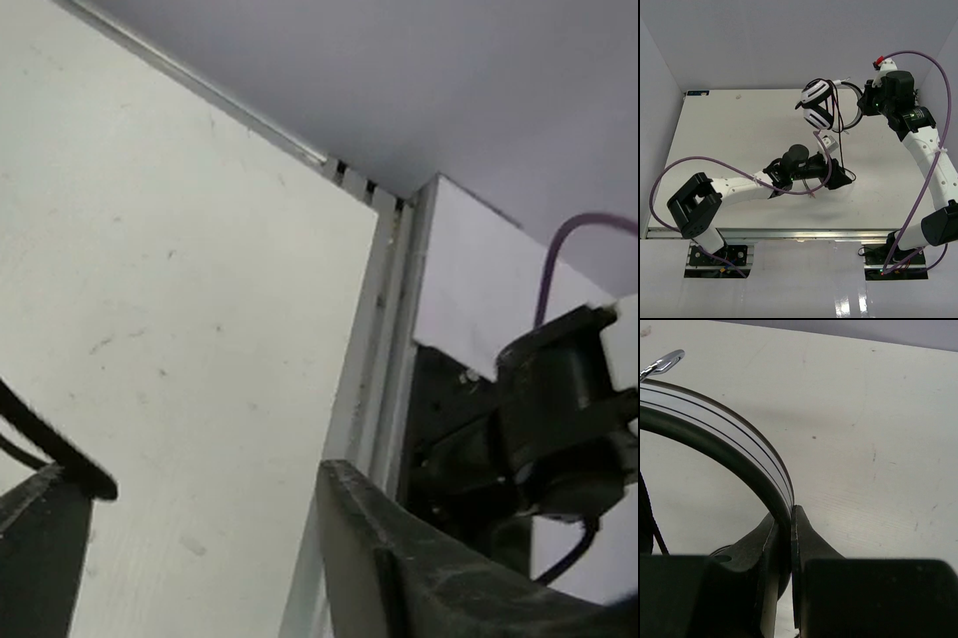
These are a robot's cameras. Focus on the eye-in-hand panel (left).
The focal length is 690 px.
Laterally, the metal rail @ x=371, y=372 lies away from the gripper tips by 10.1 cm to the right.
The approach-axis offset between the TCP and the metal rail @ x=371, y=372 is 22.1 cm.
